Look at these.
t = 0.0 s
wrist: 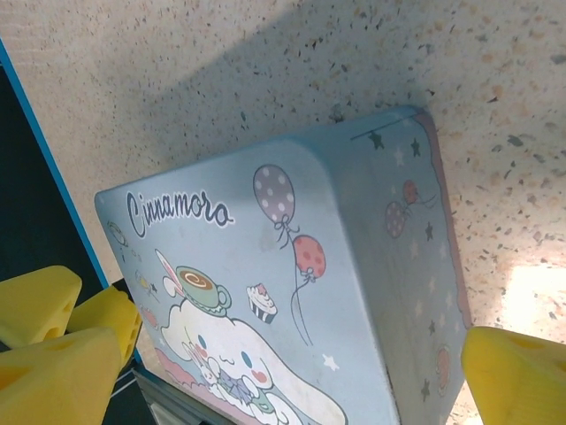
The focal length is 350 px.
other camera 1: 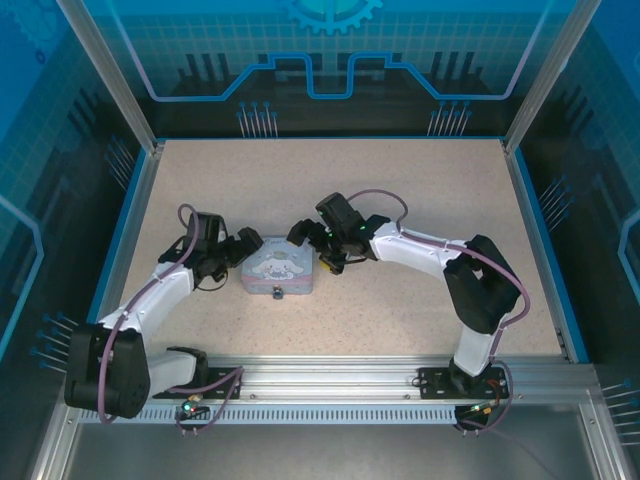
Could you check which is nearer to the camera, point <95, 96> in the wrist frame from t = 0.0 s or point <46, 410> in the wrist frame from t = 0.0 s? point <46, 410> in the wrist frame from t = 0.0 s
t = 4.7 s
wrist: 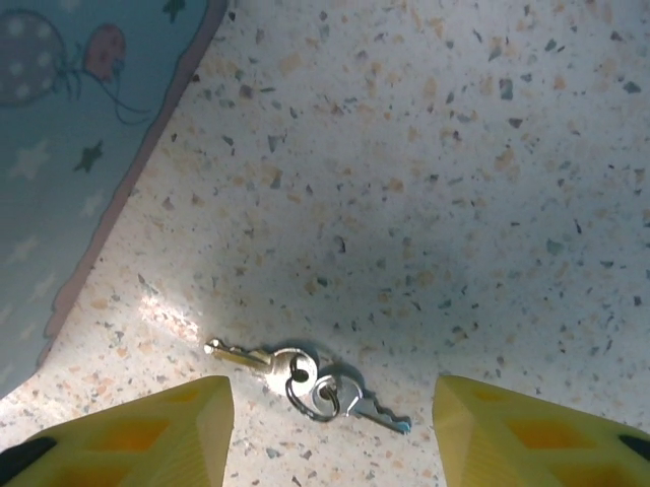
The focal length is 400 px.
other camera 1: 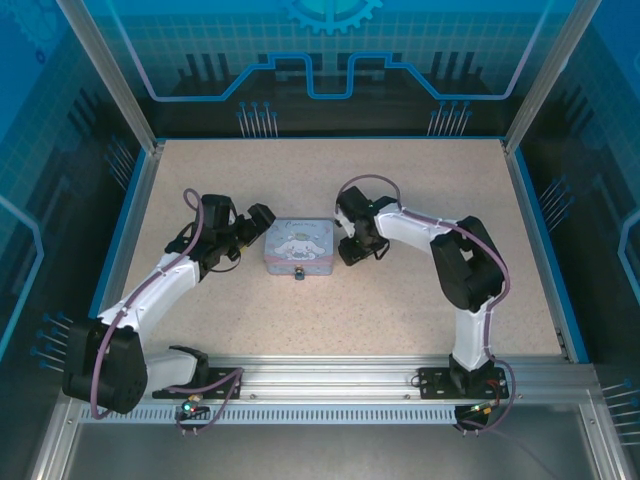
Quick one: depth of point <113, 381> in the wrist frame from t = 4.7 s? about 109 millimetres
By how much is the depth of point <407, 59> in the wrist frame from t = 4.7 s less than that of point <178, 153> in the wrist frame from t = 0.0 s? 173 millimetres
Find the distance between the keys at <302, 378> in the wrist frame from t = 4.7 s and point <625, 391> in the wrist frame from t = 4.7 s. about 89 millimetres
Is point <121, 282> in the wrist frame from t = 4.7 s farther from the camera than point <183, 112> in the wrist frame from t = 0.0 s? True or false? false
